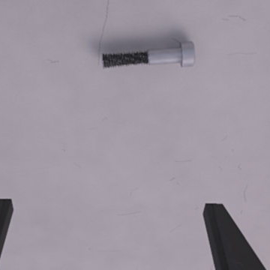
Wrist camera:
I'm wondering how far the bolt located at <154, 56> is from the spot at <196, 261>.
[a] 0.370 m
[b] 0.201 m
[b]
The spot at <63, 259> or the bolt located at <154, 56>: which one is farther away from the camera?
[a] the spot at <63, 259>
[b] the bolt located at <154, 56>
[a]
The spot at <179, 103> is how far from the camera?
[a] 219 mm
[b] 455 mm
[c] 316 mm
[a]
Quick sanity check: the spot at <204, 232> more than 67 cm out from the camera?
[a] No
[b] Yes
[a]
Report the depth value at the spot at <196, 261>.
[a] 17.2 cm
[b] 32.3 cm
[b]
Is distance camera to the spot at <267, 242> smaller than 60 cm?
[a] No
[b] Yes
[b]
